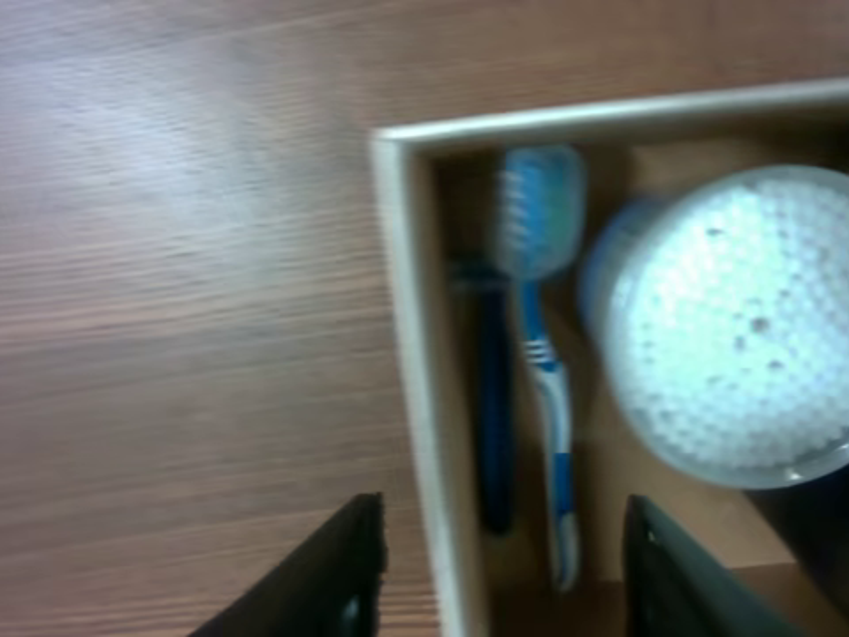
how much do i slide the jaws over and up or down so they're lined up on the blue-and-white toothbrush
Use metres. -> 0.009 meters to the right, 0.025 meters up
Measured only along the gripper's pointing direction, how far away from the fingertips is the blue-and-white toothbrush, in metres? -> 0.089 meters
